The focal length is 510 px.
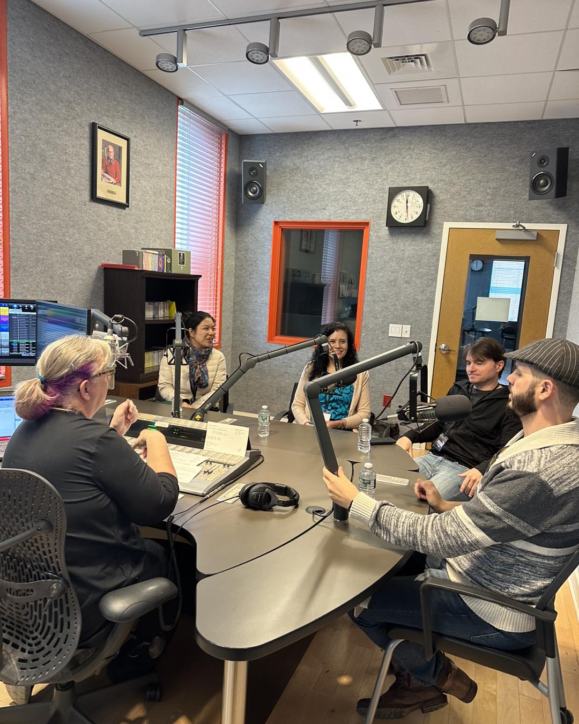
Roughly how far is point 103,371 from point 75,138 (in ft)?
8.33

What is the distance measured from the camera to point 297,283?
544 centimetres

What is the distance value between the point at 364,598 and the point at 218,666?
3.35 feet

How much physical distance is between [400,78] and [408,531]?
11.1 feet

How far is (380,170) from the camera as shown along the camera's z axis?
488 centimetres

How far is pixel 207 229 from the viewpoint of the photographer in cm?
509

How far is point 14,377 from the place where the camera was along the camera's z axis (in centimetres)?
310

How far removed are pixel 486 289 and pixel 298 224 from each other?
77.7 inches

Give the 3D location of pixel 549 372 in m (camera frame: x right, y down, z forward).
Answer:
(0.69, 0.03, 1.35)

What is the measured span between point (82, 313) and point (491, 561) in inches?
69.3

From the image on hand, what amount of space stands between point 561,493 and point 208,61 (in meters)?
3.59

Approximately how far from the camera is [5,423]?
193 centimetres

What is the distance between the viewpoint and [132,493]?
4.38 ft

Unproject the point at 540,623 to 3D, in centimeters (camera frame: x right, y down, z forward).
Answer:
(64, 67, 130)

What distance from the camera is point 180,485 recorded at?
171 centimetres

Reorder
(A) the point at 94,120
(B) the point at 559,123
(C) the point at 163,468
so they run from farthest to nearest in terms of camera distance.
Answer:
(B) the point at 559,123 → (A) the point at 94,120 → (C) the point at 163,468

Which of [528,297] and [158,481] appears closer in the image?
[158,481]

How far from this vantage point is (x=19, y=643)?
4.36 ft

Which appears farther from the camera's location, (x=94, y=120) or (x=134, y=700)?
(x=94, y=120)

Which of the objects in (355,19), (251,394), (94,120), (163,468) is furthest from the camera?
(251,394)

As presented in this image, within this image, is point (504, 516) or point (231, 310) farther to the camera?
point (231, 310)

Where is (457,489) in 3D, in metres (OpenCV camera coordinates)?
(0.80, 0.61, 2.44)

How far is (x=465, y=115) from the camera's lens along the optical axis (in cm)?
432
